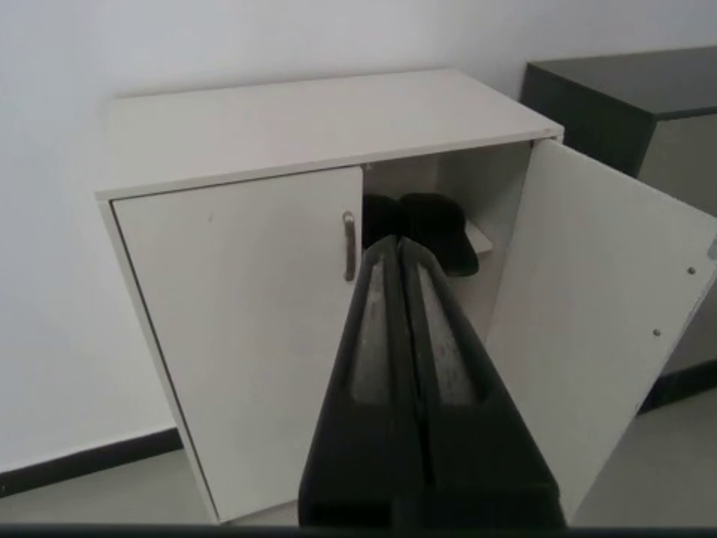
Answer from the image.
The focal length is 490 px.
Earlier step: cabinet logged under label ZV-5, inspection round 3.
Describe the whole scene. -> A low white two-door cabinet stands against a pale wall, with its right door open and its left door closed. Dark items, one resembling a cap, sit on the shelf inside, and a dark grey piece of furniture stands to the right. A black gripper reaches in from the bottom of the view.
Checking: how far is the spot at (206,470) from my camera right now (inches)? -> The spot at (206,470) sits about 26.3 inches away.
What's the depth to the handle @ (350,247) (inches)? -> Somewhere near 20.3 inches.
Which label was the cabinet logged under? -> ZV-5
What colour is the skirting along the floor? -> Black
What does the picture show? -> A dark gripper points toward a white cabinet with one door open and black items on a shelf inside.
